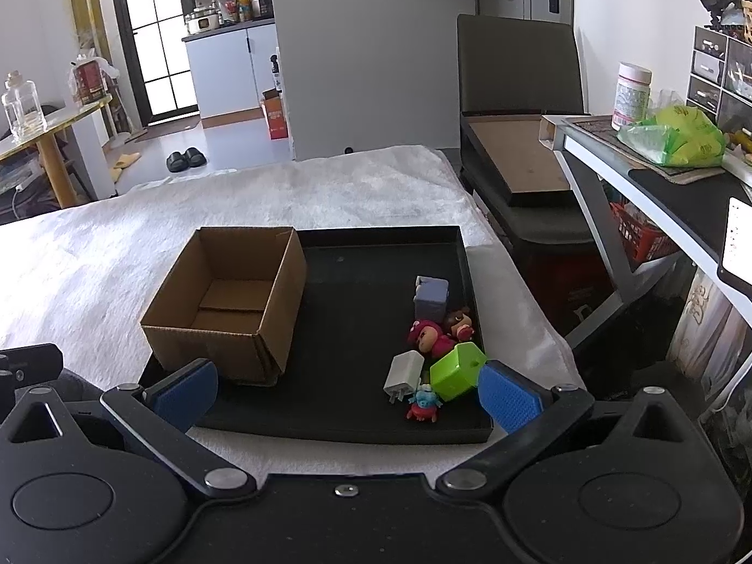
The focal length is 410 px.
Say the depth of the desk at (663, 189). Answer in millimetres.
~295 mm
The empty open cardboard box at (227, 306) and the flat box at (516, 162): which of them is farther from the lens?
the flat box
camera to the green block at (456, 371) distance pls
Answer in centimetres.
~37.9 cm
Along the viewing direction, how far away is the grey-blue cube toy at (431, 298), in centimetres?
~48.1 cm
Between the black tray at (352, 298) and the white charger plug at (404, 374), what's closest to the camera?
the white charger plug
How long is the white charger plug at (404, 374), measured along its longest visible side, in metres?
~0.060 m
